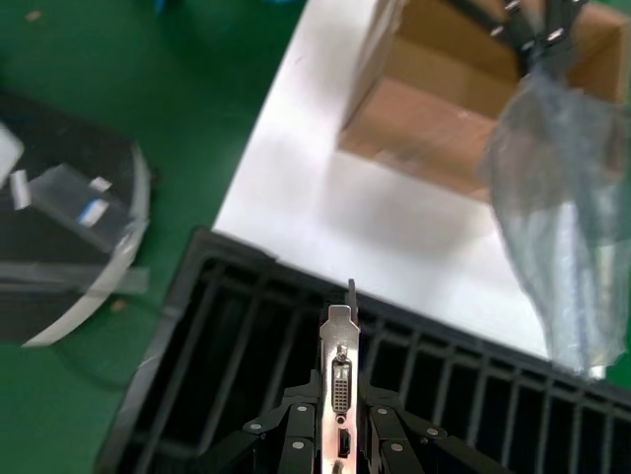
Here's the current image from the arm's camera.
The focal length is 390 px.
**Question:** Need depth of the surface at x=57, y=35 from the camera. (Unit: feet)
**Answer:** Maybe 3.9 feet.

**Question:** Let me check the distance from the surface at x=237, y=109 to the surface at x=57, y=35. (Unit: feet)
**Answer:** About 1.9 feet apart.

**Question:** Distance from the surface at x=495, y=226 to the surface at x=207, y=172 in feet?
**Answer:** approx 3.0 feet

**Question:** Estimate depth: the surface at x=22, y=67. (Unit: feet)
**Answer:** 3.7 feet from the camera.

**Question:** Report the depth value at the surface at x=237, y=109. (Unit: feet)
**Answer:** Somewhere near 4.2 feet.

**Question:** The surface at x=22, y=67 is how far from the surface at x=199, y=177 in feet?
**Answer:** Estimated: 2.0 feet.

